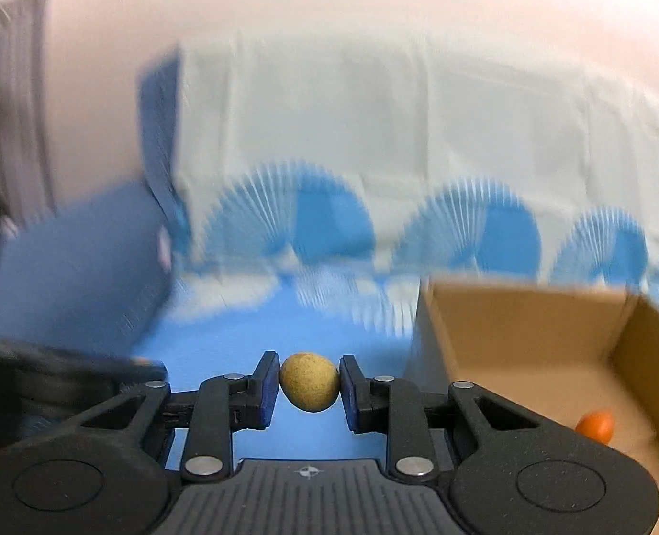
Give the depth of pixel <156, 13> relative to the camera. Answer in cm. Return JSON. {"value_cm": 58}
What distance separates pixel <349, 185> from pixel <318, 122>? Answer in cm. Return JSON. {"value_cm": 11}
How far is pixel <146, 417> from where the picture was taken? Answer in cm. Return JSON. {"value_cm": 7}
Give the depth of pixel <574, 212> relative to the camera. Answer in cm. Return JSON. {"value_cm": 53}
